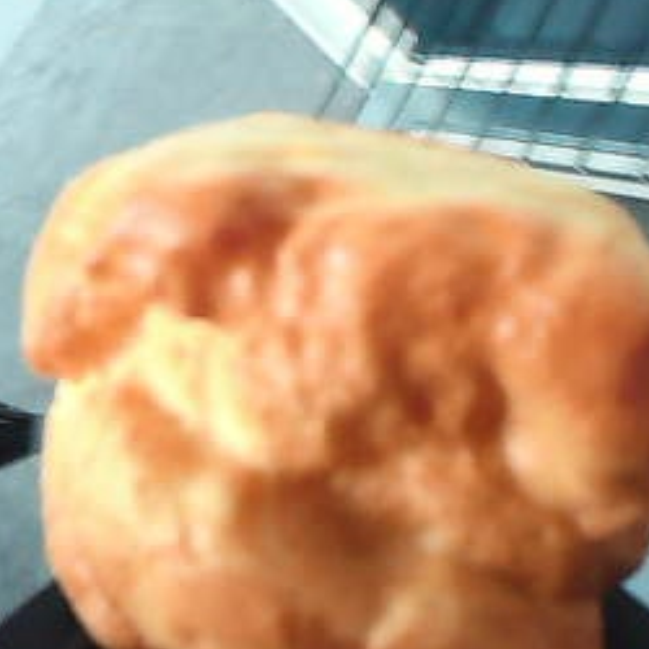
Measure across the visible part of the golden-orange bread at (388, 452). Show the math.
Physical size ≈ 4.6 cm
Edge pixels: (27, 325), (647, 543)
Apparent size = √((647 − 27)² + (543 − 325)²) = 657 px
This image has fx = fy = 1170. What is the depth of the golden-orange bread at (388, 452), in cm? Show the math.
Distance from the camera = focal length × physical size / apparent size = 1170 × 4.6 / 657 = 8.2 cm
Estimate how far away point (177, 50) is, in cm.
72.6
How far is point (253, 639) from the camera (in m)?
0.073
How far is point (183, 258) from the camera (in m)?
0.077
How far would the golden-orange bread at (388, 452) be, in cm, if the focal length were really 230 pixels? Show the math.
Distance from the camera = focal length × physical size / apparent size = 230 × 4.6 / 657 = 1.6 cm
